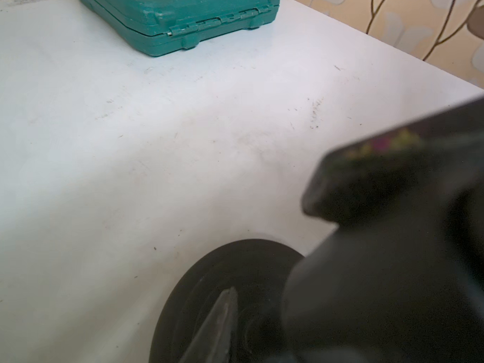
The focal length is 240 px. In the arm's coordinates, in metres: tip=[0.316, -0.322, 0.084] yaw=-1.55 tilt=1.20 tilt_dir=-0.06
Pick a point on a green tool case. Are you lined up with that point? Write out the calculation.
Green tool case: pixel (168, 3)
Where the gripper would land if it went straight down: (253, 334)
Offset right in the picture ≈ -0.120 m
Offset up in the picture ≈ 0.280 m
Picture right, in the arm's axes = (cos(yaw), sin(yaw)) = (cos(-1.55), sin(-1.55)) = (0.021, -1.000)
Picture up, in the arm's axes = (-sin(yaw), cos(yaw)) = (1.000, 0.021)
Move = offset right × picture right + offset up × picture up = -0.120 × (0.021, -1.000) + 0.280 × (1.000, 0.021) = (0.277, 0.126) m
Goal = tip + move = (0.316, -0.322) + (0.277, 0.126) = (0.593, -0.196) m
Distance to move = √(0.277² + 0.126²) = 0.304 m
Lined up (within 0.02 m)? 0.304 ≥ 0.02, so no
